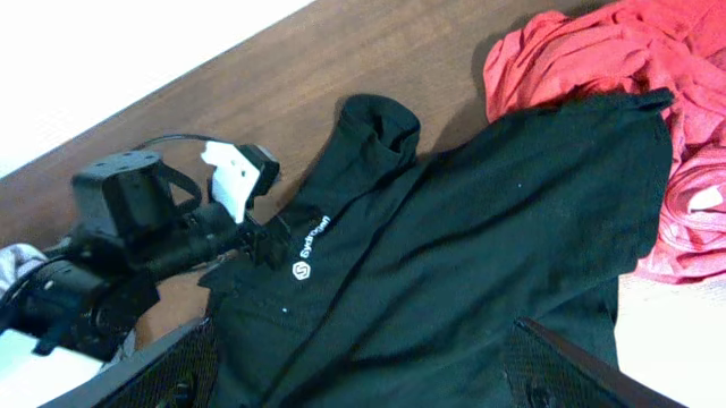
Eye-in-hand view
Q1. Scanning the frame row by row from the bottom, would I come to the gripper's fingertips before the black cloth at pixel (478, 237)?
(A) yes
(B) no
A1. (A)

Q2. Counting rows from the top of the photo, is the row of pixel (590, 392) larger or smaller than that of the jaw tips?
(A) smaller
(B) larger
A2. (B)

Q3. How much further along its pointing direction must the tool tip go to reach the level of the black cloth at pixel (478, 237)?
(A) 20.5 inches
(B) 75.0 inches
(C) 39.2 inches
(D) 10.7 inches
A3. (D)

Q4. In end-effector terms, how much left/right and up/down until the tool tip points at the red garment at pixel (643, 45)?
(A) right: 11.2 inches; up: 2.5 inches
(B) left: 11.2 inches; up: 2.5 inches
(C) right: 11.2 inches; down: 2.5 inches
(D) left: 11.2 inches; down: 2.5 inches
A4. (A)

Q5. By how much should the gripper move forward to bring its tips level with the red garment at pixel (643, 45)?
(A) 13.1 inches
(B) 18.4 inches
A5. (A)

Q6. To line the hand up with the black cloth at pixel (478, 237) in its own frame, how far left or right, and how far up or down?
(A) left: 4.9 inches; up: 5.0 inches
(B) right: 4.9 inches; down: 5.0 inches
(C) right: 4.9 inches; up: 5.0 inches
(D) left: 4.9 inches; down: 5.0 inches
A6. (B)

